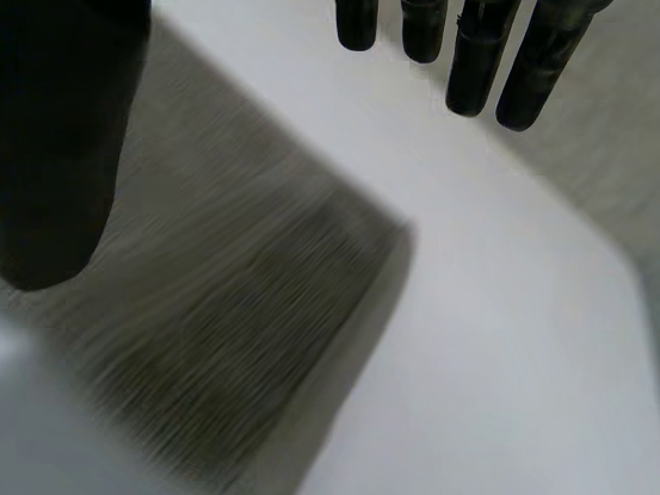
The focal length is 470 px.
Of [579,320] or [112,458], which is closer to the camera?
[112,458]

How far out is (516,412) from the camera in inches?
11.68

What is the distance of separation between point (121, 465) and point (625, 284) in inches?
21.52

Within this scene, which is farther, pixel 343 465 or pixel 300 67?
pixel 300 67

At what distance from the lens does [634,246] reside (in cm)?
59.7

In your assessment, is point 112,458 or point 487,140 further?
point 487,140

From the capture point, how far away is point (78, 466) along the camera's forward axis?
15.6 cm

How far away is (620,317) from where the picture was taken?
46.3 cm

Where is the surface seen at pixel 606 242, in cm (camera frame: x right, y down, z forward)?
(34.4, -0.6, 58.1)

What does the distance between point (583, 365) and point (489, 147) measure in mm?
281

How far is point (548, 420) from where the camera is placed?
31.0 centimetres

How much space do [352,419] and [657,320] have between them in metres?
0.58

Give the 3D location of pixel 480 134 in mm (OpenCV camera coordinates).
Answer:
(182, -138, 564)

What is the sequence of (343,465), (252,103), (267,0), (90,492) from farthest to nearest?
(267,0), (252,103), (343,465), (90,492)

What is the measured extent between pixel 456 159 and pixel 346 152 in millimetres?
163

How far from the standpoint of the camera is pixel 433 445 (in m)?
0.25

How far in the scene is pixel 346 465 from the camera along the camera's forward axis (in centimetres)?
21.5

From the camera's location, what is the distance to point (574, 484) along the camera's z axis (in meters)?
0.29

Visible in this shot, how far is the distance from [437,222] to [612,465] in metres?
0.21

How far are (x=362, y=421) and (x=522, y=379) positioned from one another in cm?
14.0

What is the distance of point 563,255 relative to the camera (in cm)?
47.3

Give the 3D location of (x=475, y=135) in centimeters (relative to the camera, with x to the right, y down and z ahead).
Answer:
(17.2, -13.3, 54.9)

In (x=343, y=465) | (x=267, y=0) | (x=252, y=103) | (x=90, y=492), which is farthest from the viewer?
(x=267, y=0)
